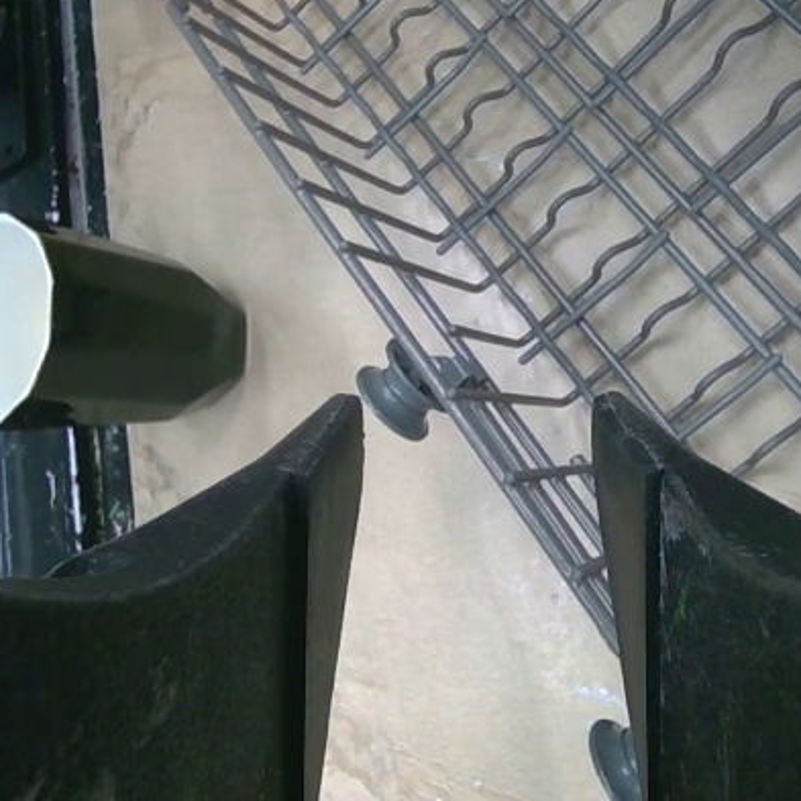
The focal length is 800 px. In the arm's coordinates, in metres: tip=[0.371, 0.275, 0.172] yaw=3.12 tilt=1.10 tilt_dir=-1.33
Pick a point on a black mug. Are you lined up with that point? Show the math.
Black mug: at (82, 329)
Spot straight below the gripper: (680, 423)
Gap right in the image ≈ -0.198 m
Gap up in the image ≈ 0.036 m
Image right, in the arm's axes = (cos(yaw), sin(yaw)) = (cos(3.12), sin(3.12)) = (-1.000, 0.022)
Image up, in the arm's axes = (-sin(yaw), cos(yaw)) = (-0.022, -1.000)
Move = gap right × image right + gap up × image up = -0.198 × (-1.000, 0.022) + 0.036 × (-0.022, -1.000) = (0.197, -0.040) m
Target = tip + move = (0.371, 0.275) + (0.197, -0.040) = (0.568, 0.235) m
Distance to move = √(0.197² + (-0.040)²) = 0.201 m
Lined up (within 0.02 m)? 0.201 ≥ 0.02, so no
